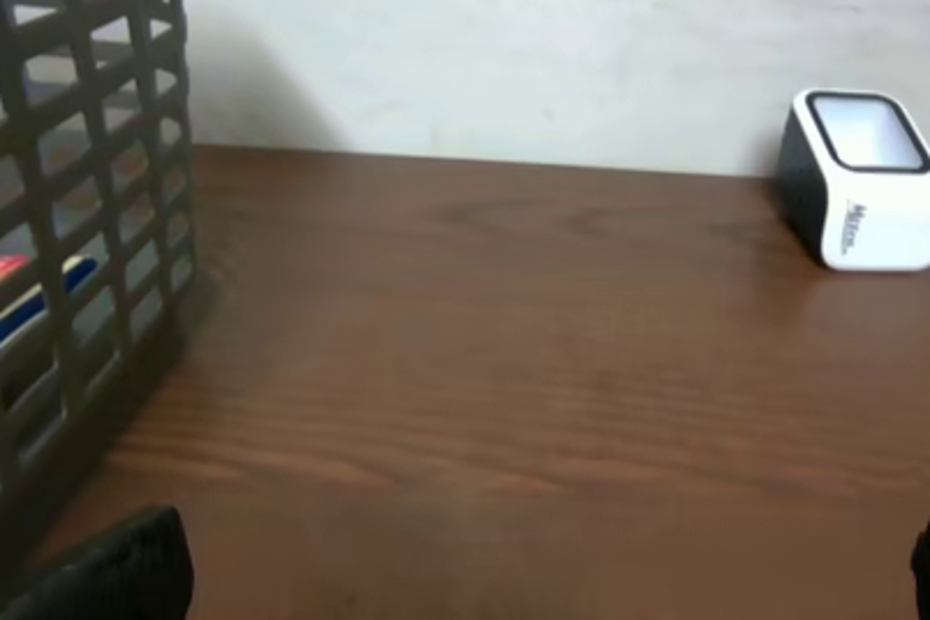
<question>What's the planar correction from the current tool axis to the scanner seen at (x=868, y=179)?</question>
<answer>20.4 cm right and 7.8 cm down</answer>
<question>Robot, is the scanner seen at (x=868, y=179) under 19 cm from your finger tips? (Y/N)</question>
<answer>N</answer>
